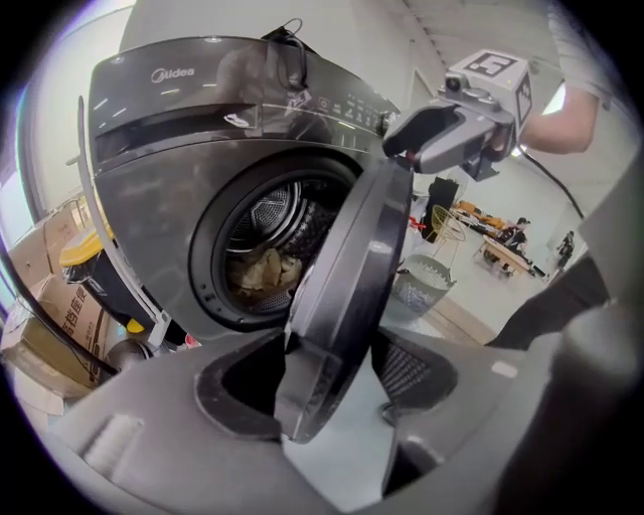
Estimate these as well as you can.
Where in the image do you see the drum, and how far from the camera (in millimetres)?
(264, 271), 557 mm
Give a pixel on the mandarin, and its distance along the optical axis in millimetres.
Can't see any mandarin.
